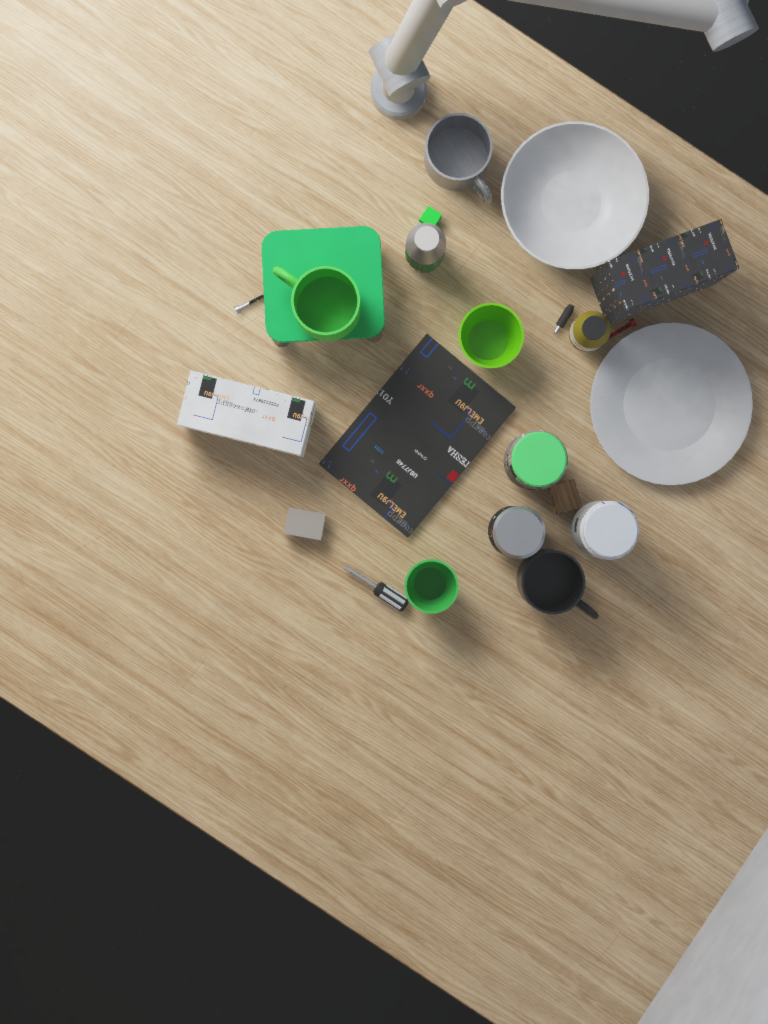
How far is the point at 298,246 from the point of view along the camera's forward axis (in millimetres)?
2530

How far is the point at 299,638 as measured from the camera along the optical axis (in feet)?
8.664

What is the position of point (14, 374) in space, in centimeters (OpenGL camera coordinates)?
(-48.3, 18.0, -263.9)

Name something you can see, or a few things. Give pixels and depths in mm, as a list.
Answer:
- book (417,435): 2629 mm
- plate (671,403): 2635 mm

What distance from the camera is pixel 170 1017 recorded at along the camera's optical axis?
344.4cm

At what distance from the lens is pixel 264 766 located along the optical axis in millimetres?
2642

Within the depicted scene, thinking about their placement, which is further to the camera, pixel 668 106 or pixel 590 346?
pixel 668 106

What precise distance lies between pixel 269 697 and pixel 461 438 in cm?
42.1

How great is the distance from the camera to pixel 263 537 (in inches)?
103.94

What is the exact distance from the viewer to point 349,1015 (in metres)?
3.444

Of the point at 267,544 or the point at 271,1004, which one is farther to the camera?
the point at 271,1004

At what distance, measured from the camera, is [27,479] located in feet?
8.661

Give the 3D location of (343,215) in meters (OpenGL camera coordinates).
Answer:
(-0.053, 0.387, -2.638)

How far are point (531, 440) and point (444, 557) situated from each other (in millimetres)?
224

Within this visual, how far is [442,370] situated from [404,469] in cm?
13.8

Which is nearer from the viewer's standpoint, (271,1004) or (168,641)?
(168,641)

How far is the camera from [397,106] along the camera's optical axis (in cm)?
260.2

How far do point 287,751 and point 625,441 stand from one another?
0.598 meters
